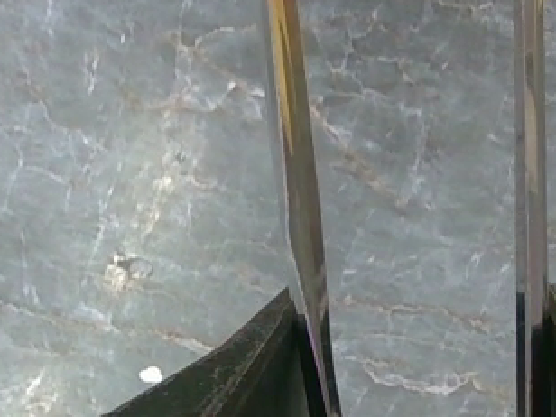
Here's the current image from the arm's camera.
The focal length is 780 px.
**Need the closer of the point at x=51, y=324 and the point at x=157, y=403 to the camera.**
point at x=157, y=403

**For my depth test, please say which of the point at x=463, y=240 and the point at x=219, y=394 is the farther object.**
point at x=463, y=240

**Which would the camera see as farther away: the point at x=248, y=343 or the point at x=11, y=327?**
point at x=11, y=327

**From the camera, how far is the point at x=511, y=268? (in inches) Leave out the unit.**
10

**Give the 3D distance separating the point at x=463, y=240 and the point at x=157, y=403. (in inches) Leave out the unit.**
7

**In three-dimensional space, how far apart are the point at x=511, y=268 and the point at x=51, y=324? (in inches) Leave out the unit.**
6

